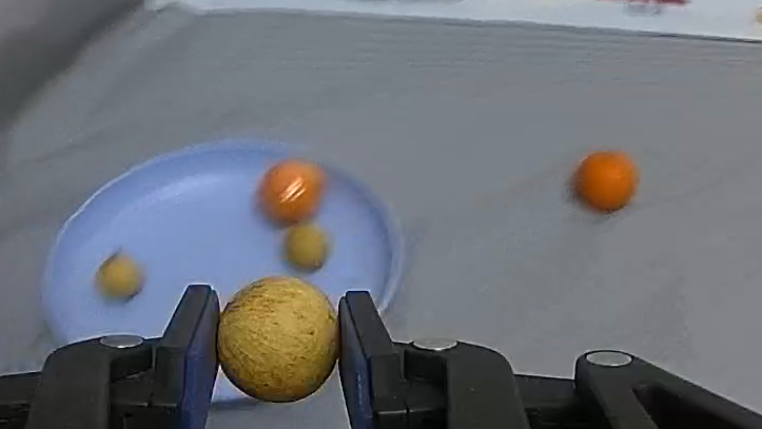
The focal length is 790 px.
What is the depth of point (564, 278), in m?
0.417
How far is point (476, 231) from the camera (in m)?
0.457
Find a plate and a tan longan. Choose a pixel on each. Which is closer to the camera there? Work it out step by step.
Plate: at (162, 202), depth ≈ 49.6 cm
Tan longan: at (277, 338), depth ≈ 12.4 cm
Compare the depths: 12.4 < 49.6
Closer: tan longan
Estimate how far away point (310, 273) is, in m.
0.441
